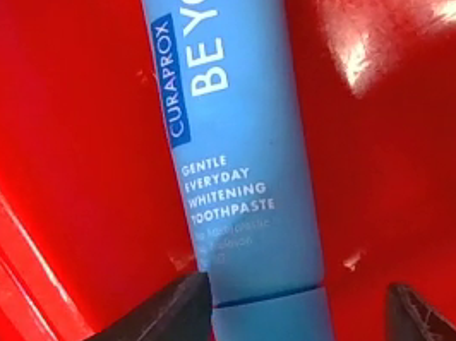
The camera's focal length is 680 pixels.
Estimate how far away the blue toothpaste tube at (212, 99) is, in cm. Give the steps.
Physical size ≈ 3.0 cm
Opposite edges: (163, 107), (293, 88)
Size in the image = √((293 - 163)² + (107 - 88)²) = 131 px
Depth = focal length · physical size / size in the image = 680 · 3.0 / 131 = 15.6 cm
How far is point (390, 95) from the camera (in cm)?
18.3
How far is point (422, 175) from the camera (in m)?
0.189
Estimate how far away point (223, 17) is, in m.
0.150
